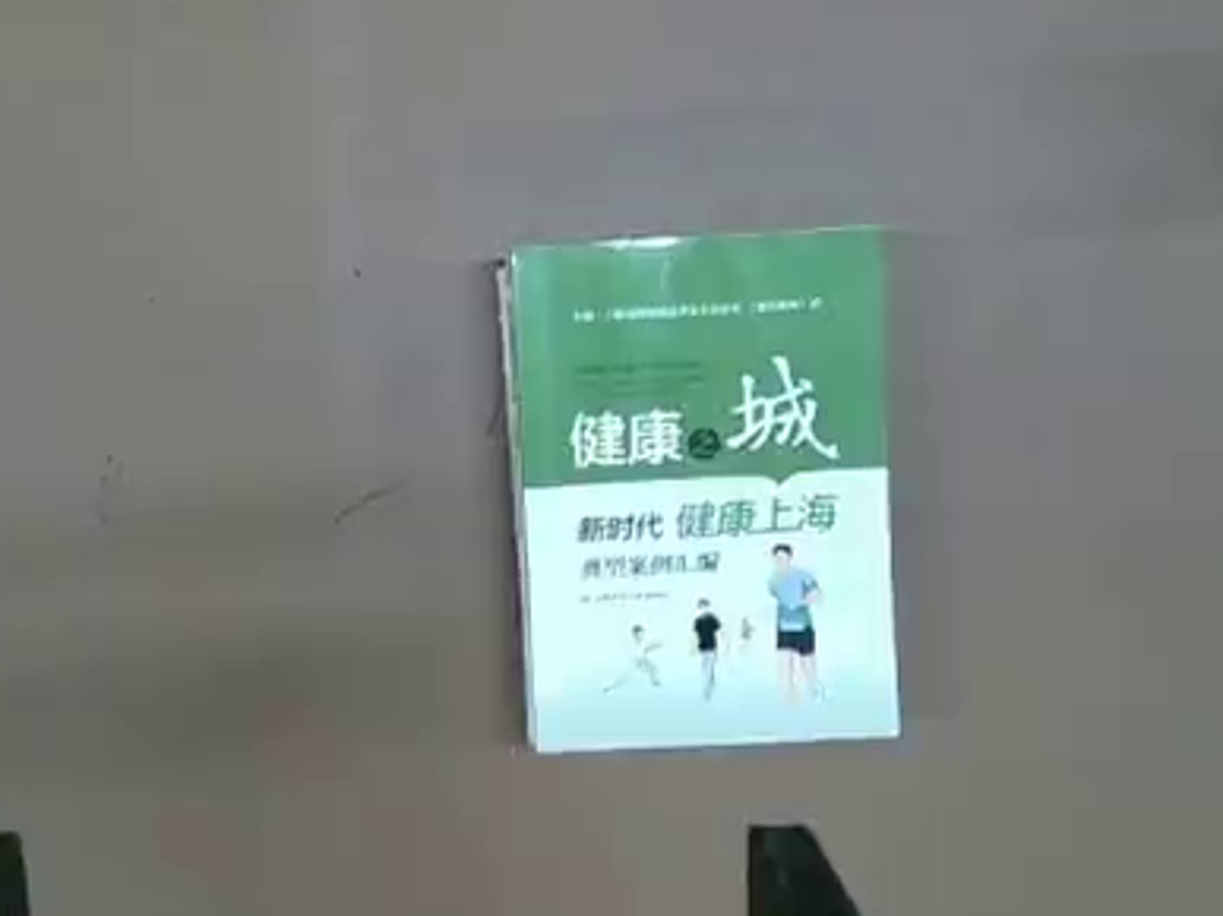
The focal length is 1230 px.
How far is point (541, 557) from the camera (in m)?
0.572
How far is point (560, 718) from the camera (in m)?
0.576
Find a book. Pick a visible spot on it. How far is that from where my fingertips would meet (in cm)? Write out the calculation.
Where the fingertips would meet: at (398, 835), depth ~ 15.6 cm
Book: at (696, 383), depth ~ 56.8 cm
Ahead = object depth - fingertip depth = 56.8 - 15.6 = 41.2 cm
Right of the fingertips ~ 11.6 cm
Down from the fingertips ~ -6.5 cm
Total distance = sqrt(ahead**2 + right**2 + down**2) = sqrt(41.2**2 + 11.6**2 + (-6.5)**2) = 43.3 cm
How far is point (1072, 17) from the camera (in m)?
0.609
